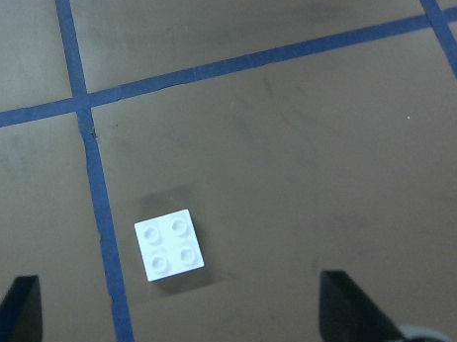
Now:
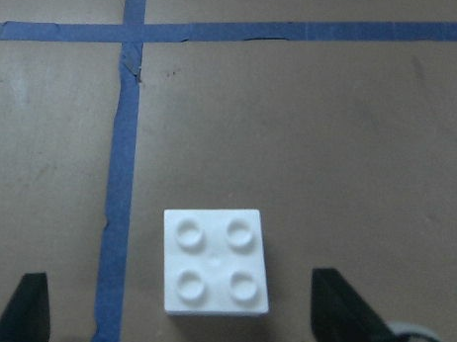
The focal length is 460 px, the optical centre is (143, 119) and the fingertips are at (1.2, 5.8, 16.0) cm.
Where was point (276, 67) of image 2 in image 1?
[181, 105]
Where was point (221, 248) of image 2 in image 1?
[171, 238]
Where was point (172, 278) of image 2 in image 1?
[148, 262]
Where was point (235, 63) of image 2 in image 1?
[155, 108]
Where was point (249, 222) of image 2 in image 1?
[183, 219]
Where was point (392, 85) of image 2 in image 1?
[253, 100]
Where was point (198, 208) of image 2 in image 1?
[153, 216]
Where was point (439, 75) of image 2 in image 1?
[281, 87]
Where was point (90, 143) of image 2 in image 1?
[75, 188]
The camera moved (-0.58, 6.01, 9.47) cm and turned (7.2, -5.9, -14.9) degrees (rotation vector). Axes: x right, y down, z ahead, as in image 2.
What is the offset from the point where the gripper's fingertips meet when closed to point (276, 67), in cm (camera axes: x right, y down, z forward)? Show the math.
Match in image 1: (181, 105)
Lens distortion: small
Corrected for the turn = (181, 105) rotated by (-7.2, 5.9, 14.9) degrees = (224, 179)
Shift in y = 179 - 67 = 112 px
Pixels from centre = 179 - 119 = 60 px
Depth = (focal length · move down - pixels from centre · move ahead) / shift = (460 · 6.01 - 60 · 9.47) / 112 = (2764.6 - 568.2) / 112 = 2196.4 / 112 = 19.6 cm
Right of the camera = (x - centre x) · depth / focal length = (276 - 143) · 19.6 / 460 = 5.7 cm
Down from the camera = (y - centre y) · depth / focal length = (67 - 119) · 19.6 / 460 = -2.2 cm
From the fingertips = (right, down, depth) - fingertips = (5.7, -2.2, 19.6) - (1.2, 5.8, 16.0) = (4.5, -8.0, 3.6) cm
Would closing now pinch that exact spot? no
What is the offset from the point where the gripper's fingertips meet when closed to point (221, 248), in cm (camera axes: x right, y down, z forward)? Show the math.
Match in image 1: (171, 238)
Lens distortion: small
Corrected for the turn = (171, 238) rotated by (-7.2, 5.9, 14.9) degrees = (180, 313)
Shift in y = 313 - 248 = 65 px
Pixels from centre = 313 - 119 = 194 px
Depth = (focal length · move down - pixels from centre · move ahead) / shift = (460 · 6.01 - 194 · 9.47) / 65 = (2764.6 - 1837.18) / 65 = 927.42 / 65 = 14.3 cm
Right of the camera = (x - centre x) · depth / focal length = (221 - 143) · 14.3 / 460 = 2.4 cm
Down from the camera = (y - centre y) · depth / focal length = (248 - 119) · 14.3 / 460 = 4.0 cm
From the fingertips = (right, down, depth) - fingertips = (2.4, 4.0, 14.3) - (1.2, 5.8, 16.0) = (1.2, -1.8, -1.7) cm
Would closing now pinch that exact spot? no
